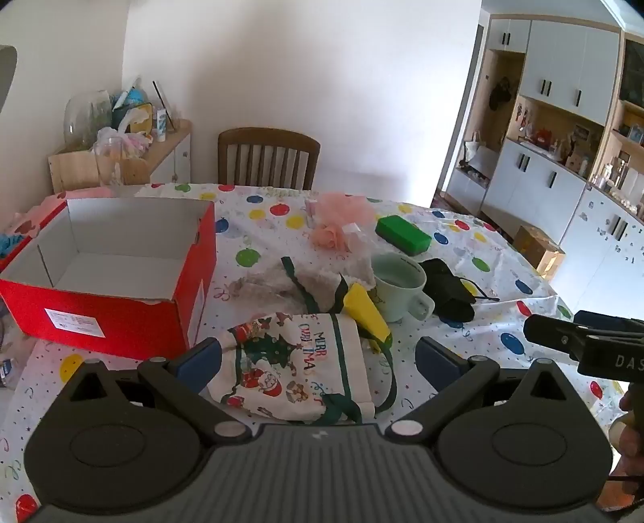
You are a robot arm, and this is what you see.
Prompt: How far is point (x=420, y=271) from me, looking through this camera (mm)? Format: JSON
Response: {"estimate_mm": 419}

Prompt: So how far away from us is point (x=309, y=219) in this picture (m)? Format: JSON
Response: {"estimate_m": 0.627}

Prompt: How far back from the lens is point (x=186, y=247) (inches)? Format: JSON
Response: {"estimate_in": 17.6}

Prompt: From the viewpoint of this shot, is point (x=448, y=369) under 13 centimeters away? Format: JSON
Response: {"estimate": true}

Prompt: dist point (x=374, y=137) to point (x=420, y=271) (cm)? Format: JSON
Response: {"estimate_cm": 113.8}

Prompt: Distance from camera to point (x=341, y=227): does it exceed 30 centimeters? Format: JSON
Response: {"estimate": true}

